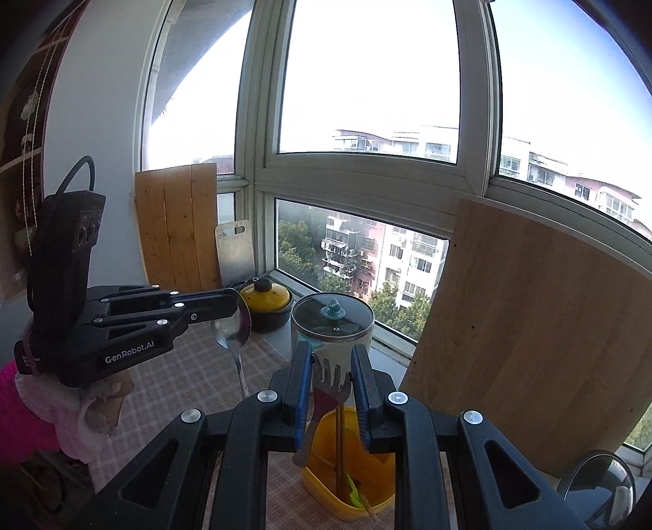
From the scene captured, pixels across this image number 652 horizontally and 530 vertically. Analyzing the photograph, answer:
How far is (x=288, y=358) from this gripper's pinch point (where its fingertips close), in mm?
480

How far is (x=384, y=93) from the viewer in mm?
447

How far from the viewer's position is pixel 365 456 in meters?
0.312

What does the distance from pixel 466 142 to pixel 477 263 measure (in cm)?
22.0

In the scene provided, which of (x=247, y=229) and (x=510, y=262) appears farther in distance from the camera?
(x=247, y=229)

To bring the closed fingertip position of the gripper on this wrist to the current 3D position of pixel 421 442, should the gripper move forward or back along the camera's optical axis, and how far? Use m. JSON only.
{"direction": "back", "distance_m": 0.072}

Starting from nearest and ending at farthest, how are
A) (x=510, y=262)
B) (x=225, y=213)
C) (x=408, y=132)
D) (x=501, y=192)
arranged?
(x=510, y=262)
(x=501, y=192)
(x=408, y=132)
(x=225, y=213)

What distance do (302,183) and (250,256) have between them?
375mm

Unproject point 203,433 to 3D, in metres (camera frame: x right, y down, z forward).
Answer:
(-0.039, 0.047, 0.062)

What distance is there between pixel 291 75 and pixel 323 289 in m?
0.748

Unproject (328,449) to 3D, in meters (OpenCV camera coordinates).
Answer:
(0.000, 0.247, 0.315)

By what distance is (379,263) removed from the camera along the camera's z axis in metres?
0.645

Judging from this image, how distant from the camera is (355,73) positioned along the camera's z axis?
1.543ft

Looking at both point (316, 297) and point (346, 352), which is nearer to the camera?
point (346, 352)

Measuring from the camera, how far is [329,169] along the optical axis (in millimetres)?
590

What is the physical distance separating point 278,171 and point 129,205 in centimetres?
48.2

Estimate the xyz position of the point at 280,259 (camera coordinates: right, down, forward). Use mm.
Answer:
(-185, -94, 959)

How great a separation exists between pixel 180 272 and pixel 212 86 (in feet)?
2.201

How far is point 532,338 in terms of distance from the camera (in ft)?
0.990

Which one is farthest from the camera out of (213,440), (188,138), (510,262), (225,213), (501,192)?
(225,213)

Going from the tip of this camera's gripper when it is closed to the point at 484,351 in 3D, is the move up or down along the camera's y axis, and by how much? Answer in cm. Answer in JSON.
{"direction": "down", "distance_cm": 8.2}

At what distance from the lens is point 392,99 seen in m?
0.440

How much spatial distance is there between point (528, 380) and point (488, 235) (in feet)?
0.859

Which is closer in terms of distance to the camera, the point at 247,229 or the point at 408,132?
the point at 408,132

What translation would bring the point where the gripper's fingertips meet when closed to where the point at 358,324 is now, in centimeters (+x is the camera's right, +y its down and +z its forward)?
(5.7, 4.1, 34.3)

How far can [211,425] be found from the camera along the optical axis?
68 mm

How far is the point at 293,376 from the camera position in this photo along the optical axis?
9.3 cm
